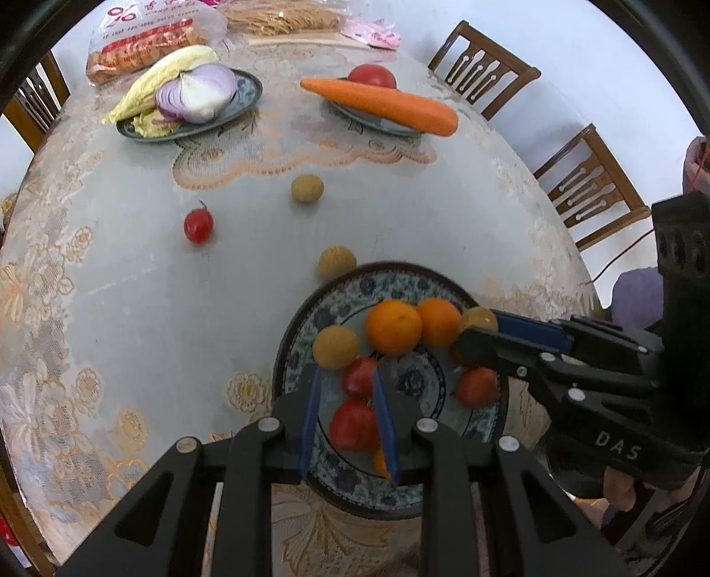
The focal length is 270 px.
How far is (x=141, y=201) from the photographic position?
0.172 metres

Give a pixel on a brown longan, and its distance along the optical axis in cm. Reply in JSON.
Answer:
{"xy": [478, 316], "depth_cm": 13.2}

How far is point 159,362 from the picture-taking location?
0.143m

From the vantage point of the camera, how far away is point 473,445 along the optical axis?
0.233 feet

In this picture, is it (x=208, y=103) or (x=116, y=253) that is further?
(x=208, y=103)

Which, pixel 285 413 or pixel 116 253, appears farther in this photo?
pixel 116 253

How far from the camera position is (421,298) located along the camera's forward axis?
0.199 m

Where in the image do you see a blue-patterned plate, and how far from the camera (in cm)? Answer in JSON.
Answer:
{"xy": [338, 288], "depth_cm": 17.5}

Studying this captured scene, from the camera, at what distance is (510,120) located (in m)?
0.849

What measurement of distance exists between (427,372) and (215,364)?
144mm

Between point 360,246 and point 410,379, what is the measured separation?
10.8 cm

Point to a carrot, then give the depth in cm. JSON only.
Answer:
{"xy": [382, 104], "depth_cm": 23.6}

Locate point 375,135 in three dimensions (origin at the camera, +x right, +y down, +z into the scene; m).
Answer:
(0.038, -0.197, 0.274)

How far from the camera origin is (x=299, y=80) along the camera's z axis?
289mm

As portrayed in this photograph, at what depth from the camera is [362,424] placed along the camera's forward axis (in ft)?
0.444

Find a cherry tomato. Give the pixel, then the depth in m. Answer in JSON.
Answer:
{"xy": [198, 225], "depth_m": 0.163}

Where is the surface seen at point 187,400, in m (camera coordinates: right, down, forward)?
(-0.097, 0.061, 0.141)

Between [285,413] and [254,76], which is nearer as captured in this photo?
[285,413]

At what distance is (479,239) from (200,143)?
12.00 inches

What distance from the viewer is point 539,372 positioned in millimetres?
89

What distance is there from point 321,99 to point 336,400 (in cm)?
34.6
